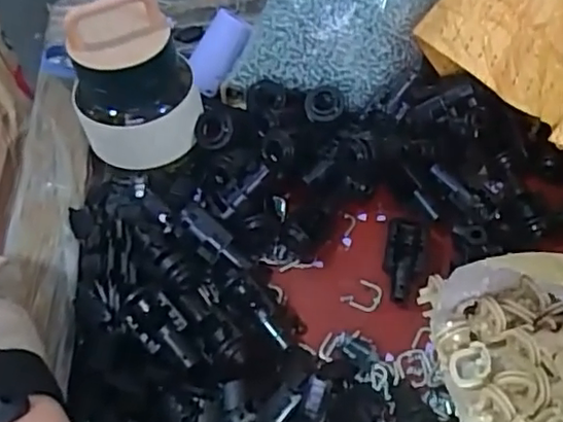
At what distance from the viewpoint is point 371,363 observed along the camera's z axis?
0.366m

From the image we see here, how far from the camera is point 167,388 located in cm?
36.0

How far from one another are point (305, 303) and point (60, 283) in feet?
0.477

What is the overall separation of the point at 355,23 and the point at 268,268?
6.78 inches

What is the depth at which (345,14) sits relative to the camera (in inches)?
16.31

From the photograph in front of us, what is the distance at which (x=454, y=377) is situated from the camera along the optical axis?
357 millimetres

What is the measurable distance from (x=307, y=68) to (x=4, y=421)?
27.6cm

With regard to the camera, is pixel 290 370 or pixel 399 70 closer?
pixel 290 370

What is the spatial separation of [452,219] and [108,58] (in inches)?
9.11

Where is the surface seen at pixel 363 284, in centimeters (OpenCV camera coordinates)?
(5.3, 4.5, 39.9)

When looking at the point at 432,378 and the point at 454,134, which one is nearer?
the point at 432,378

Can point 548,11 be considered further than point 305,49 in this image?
No

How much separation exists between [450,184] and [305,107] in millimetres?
111

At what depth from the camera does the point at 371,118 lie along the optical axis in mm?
435

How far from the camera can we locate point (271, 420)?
0.346m

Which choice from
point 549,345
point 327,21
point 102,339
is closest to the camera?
point 549,345

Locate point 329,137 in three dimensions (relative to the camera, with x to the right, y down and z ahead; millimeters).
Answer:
(34, -49, 419)

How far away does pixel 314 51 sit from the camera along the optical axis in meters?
0.424

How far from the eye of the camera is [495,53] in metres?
0.381

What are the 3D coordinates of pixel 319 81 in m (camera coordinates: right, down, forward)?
(0.028, -0.092, 0.442)

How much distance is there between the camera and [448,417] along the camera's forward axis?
0.342 metres

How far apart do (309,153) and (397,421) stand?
173 millimetres

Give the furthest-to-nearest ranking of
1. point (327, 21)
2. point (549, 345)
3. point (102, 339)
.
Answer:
1. point (327, 21)
2. point (102, 339)
3. point (549, 345)
